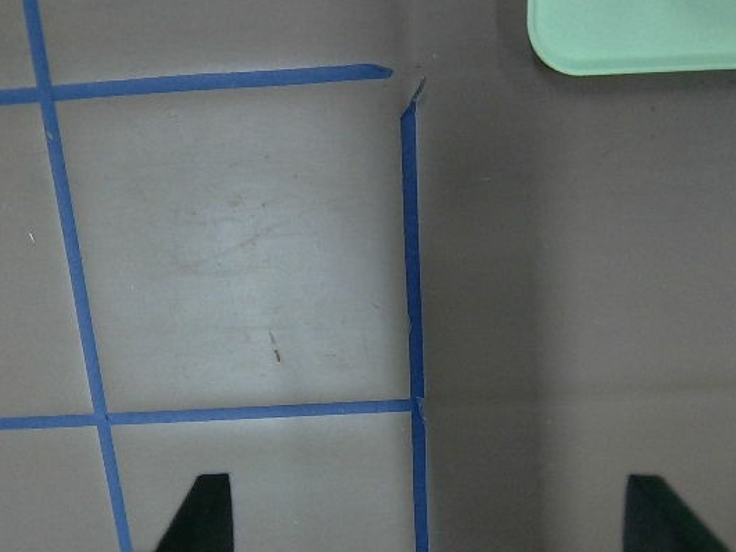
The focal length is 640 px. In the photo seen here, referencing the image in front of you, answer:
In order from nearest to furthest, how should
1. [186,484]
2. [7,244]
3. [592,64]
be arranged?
1. [592,64]
2. [7,244]
3. [186,484]

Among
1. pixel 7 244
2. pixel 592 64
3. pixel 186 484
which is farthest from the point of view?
pixel 186 484

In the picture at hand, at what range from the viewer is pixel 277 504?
1.655ft

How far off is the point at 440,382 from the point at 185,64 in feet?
0.936

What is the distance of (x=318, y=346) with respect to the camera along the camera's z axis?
18.54 inches

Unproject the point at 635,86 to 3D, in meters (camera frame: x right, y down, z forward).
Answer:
(0.177, -0.125, 0.426)

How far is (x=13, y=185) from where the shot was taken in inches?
17.52

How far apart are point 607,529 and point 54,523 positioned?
441 millimetres

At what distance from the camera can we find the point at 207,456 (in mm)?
495

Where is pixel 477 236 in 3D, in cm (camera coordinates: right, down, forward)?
(7.7, -2.8, 45.1)

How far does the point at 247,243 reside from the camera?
1.485 ft

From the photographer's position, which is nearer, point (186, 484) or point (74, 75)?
point (74, 75)

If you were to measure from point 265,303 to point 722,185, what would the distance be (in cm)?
32.8

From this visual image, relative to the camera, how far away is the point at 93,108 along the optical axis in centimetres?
43.2

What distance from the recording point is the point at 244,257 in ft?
1.493

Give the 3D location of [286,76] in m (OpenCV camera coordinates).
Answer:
(-0.054, -0.132, 0.426)

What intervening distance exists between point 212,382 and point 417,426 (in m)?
0.158

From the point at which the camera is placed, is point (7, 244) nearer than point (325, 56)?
No

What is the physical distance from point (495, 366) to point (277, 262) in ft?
0.580

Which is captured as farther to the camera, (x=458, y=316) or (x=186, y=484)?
(x=186, y=484)

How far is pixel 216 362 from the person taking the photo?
18.71 inches

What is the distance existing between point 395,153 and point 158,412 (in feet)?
0.863

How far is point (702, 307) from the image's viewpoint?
18.13 inches
